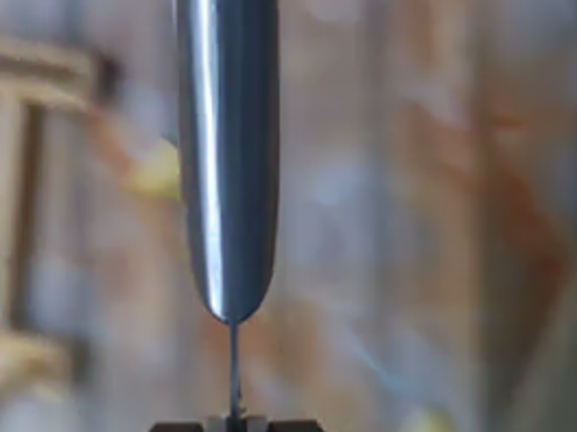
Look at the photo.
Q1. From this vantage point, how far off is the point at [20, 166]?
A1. 15.4 in

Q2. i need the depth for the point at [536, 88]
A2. 14.6 in

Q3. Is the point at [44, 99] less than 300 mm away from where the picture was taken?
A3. No

